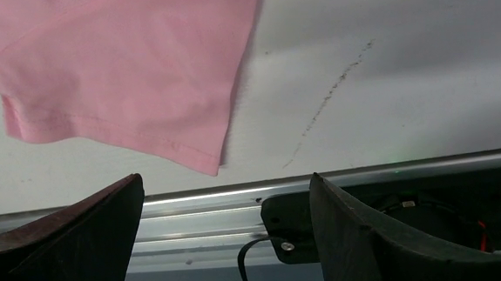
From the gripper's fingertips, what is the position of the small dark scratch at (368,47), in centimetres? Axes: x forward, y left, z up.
(3.1, -7.4, 6.8)
